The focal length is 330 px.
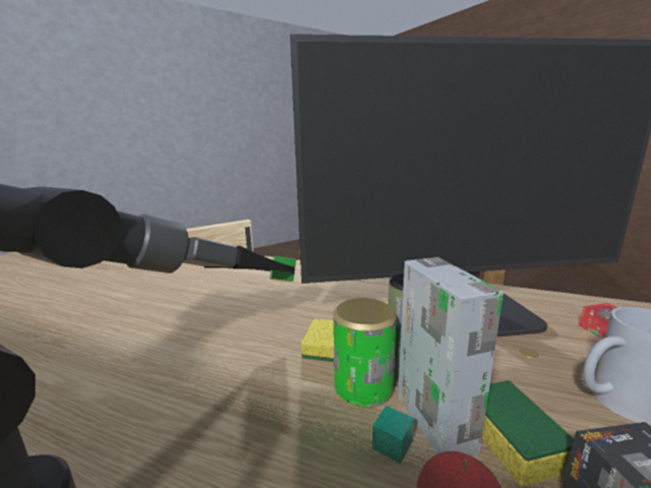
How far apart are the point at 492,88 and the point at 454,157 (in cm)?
10.9

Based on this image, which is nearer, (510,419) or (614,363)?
(510,419)

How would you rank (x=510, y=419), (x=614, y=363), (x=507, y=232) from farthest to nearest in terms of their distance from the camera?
(x=507, y=232) → (x=614, y=363) → (x=510, y=419)

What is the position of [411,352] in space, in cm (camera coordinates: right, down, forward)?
(9.3, 11.8, 36.0)

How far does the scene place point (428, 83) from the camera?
0.48 m

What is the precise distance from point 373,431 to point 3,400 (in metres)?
0.30

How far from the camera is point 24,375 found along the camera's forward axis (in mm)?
231

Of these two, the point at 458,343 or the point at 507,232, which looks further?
the point at 507,232

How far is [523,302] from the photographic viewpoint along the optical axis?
634 millimetres

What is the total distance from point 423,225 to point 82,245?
45.2cm

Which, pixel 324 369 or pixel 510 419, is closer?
pixel 510 419

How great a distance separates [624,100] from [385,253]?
443 millimetres

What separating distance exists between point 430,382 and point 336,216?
27.6 centimetres

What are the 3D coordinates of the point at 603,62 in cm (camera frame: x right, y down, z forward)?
(41.9, -27.4, 49.9)

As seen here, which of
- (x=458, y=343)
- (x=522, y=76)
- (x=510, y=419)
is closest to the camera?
(x=458, y=343)

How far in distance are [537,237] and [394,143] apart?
307 millimetres

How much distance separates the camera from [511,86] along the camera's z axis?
49.3 cm

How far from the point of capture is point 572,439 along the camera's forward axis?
0.30 meters

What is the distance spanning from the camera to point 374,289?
70.5cm

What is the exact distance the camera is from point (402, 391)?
0.39m

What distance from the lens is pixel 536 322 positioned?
544 mm

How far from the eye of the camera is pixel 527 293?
671 mm

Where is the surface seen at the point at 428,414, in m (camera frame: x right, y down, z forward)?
(0.105, 0.173, 0.337)
